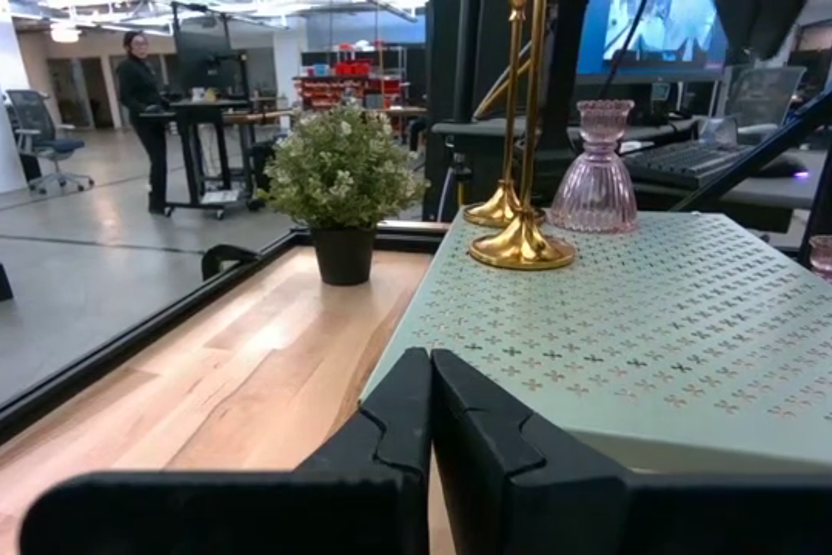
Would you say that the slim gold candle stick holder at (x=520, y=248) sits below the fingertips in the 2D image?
no
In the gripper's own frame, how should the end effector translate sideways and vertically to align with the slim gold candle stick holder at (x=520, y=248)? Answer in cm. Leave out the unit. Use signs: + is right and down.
(7.2, 3.0)
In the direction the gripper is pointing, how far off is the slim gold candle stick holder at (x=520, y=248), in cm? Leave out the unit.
19.7
